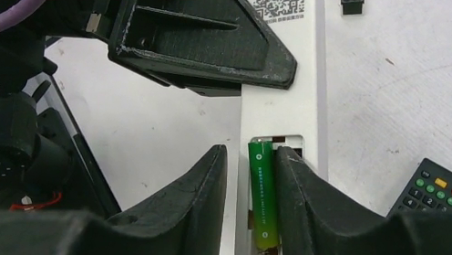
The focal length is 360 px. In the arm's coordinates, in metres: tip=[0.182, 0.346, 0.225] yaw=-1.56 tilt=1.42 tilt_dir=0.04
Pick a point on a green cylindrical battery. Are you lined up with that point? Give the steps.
Green cylindrical battery: at (262, 207)
Spot straight below the gripper: (250, 154)
Gap right in the image ≈ 0.004 m
Gap up in the image ≈ -0.020 m
Image right, in the arm's axes = (cos(yaw), sin(yaw)) = (cos(-1.56), sin(-1.56)) = (0.011, -1.000)
Image up, in the arm's axes = (-sin(yaw), cos(yaw)) = (1.000, 0.011)
Move = gap right × image right + gap up × image up = 0.004 × (0.011, -1.000) + (-0.020) × (1.000, 0.011) = (-0.020, -0.004) m
New position = tip + move = (0.182, 0.346) + (-0.020, -0.004) = (0.162, 0.342) m
Length of the move = √((-0.020)² + (-0.004)²) = 0.02040 m
Lined up (within 0.02 m)? 0.02040 ≥ 0.02, so no
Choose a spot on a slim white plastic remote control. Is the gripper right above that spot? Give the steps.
Slim white plastic remote control: at (282, 111)
Spot straight below the gripper: (250, 154)
Gap right in the image ≈ 0.015 m
Gap up in the image ≈ 0.017 m
Image right, in the arm's axes = (cos(yaw), sin(yaw)) = (cos(-1.56), sin(-1.56)) = (0.011, -1.000)
Image up, in the arm's axes = (-sin(yaw), cos(yaw)) = (1.000, 0.011)
Move = gap right × image right + gap up × image up = 0.015 × (0.011, -1.000) + 0.017 × (1.000, 0.011) = (0.017, -0.015) m
New position = tip + move = (0.182, 0.346) + (0.017, -0.015) = (0.199, 0.331) m
Length of the move = √(0.017² + (-0.015)²) = 0.023 m
Lined up (within 0.02 m)? 0.023 ≥ 0.02, so no
